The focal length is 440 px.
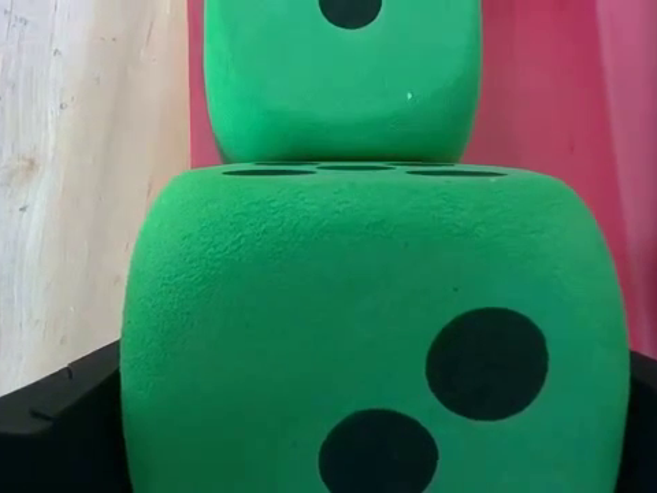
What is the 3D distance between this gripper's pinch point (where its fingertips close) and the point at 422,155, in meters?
0.049

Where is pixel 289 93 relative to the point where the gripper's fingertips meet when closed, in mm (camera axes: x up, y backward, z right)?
(59, -4, -17)

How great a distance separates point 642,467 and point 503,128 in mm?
159

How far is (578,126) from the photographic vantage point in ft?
0.664

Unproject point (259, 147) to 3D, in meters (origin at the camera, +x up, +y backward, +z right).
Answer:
(0.026, -0.117, -0.018)

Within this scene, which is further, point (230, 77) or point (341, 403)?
point (230, 77)

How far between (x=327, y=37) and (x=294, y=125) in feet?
0.081

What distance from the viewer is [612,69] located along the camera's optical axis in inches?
8.00

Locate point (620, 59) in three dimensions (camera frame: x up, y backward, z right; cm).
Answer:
(8.3, -20.1, 13.0)

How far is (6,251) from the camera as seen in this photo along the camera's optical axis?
0.603ft

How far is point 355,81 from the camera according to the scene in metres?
0.114

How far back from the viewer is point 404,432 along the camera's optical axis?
0.063m

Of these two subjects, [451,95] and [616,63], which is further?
[616,63]

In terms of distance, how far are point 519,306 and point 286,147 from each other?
0.241 feet

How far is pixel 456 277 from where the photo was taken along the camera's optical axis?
2.40 inches

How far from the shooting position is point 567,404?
6.3 centimetres

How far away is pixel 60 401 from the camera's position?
0.202 ft

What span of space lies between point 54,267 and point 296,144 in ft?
0.440

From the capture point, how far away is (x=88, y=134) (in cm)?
19.2

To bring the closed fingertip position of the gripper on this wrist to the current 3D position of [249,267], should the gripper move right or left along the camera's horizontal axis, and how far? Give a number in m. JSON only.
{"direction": "left", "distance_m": 0.017}

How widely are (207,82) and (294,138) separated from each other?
31 mm

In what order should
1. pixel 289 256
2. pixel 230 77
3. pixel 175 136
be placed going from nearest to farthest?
pixel 289 256 < pixel 230 77 < pixel 175 136

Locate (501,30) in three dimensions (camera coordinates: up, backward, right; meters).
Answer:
(0.099, -0.206, 0.079)

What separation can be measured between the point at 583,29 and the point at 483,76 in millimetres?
53

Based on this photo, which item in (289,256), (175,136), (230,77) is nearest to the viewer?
(289,256)

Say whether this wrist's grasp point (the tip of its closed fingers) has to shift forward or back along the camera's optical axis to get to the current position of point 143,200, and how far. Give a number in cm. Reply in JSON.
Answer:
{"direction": "forward", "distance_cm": 8.0}
